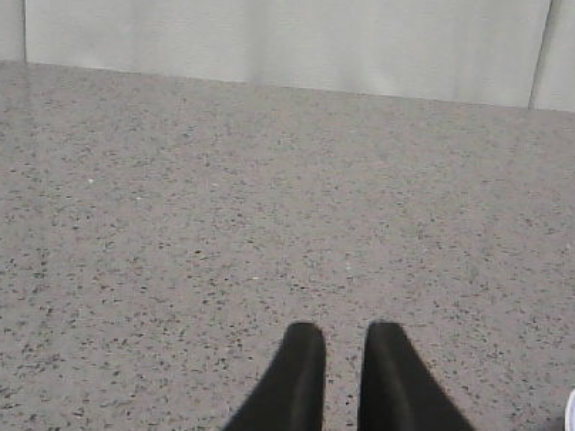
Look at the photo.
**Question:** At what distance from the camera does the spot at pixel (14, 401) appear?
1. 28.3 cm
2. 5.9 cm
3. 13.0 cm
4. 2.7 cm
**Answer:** 1

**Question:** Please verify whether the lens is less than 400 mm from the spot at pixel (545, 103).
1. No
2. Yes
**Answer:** 1

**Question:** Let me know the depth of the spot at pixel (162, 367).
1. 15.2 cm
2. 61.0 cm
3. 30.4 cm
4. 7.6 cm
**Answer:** 3

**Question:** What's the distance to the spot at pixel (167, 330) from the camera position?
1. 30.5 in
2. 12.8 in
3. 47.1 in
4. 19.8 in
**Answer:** 2

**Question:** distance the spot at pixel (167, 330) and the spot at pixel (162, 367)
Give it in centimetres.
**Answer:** 2.3 cm

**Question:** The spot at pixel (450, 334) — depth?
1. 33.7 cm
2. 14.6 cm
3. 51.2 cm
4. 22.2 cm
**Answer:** 1

